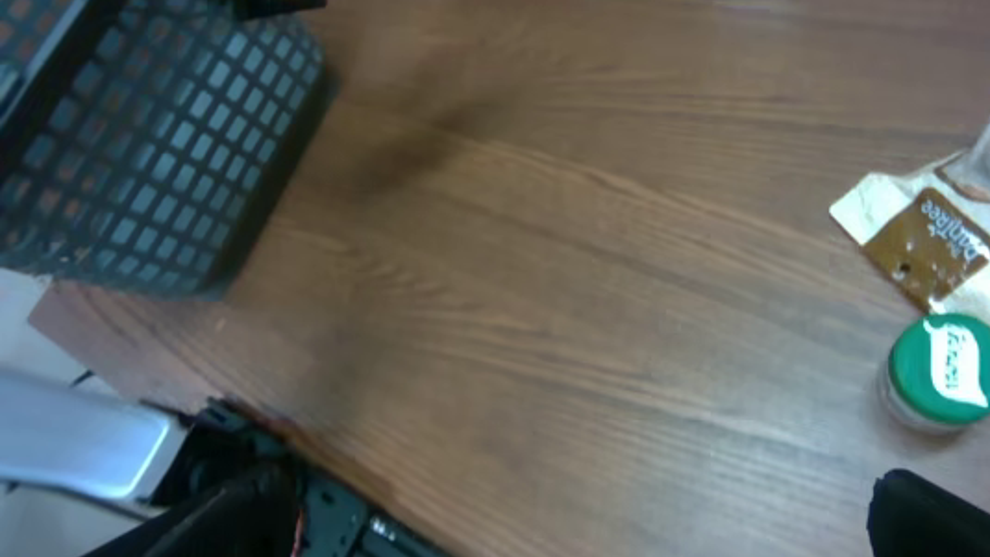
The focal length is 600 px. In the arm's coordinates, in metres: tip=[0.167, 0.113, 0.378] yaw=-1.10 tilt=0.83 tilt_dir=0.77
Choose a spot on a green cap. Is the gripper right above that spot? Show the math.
Green cap: at (952, 361)
Where the gripper would land: (747, 500)
Gap right in the image ≈ 0.130 m
Gap up in the image ≈ 0.077 m
Image right, in the arm's axes = (cos(yaw), sin(yaw)) = (cos(-1.10), sin(-1.10)) = (0.454, -0.891)
Image up, in the arm's axes = (-sin(yaw), cos(yaw)) = (0.891, 0.454)
Move = gap right * image right + gap up * image up = 0.130 * (0.454, -0.891) + 0.077 * (0.891, 0.454) = (0.128, -0.081) m
Goal = tip + move = (0.167, 0.113) + (0.128, -0.081) = (0.295, 0.032) m
Length of the move = sqrt(0.128^2 + (-0.081)^2) = 0.151 m
Lined up (within 0.02 m)? 0.151 >= 0.02, so no
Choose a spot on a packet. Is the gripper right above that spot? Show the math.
Packet: at (985, 226)
Where the gripper would land: (747, 500)
Gap right in the image ≈ 0.182 m
Gap up in the image ≈ 0.183 m
Image right, in the arm's axes = (cos(yaw), sin(yaw)) = (cos(-1.10), sin(-1.10)) = (0.454, -0.891)
Image up, in the arm's axes = (-sin(yaw), cos(yaw)) = (0.891, 0.454)
Move = gap right * image right + gap up * image up = 0.182 * (0.454, -0.891) + 0.183 * (0.891, 0.454) = (0.246, -0.079) m
Goal = tip + move = (0.167, 0.113) + (0.246, -0.079) = (0.413, 0.034) m
Length of the move = sqrt(0.246^2 + (-0.079)^2) = 0.258 m
Lined up (within 0.02 m)? 0.258 >= 0.02, so no
